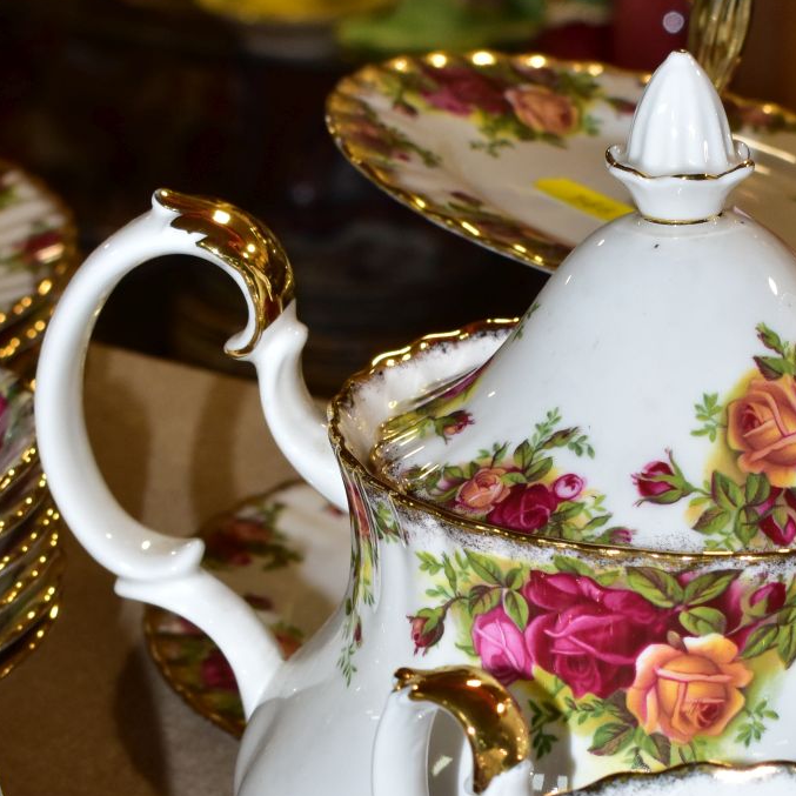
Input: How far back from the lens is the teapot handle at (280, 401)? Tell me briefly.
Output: About 68.1 centimeters.
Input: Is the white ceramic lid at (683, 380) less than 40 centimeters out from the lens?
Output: No.
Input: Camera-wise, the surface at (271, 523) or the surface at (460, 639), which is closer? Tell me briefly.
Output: The surface at (460, 639) is nearer the lens.
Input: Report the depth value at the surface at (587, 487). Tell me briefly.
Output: Its depth is about 62.9 centimeters.
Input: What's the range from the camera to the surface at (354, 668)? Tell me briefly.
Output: Looks like 65.8 centimeters.
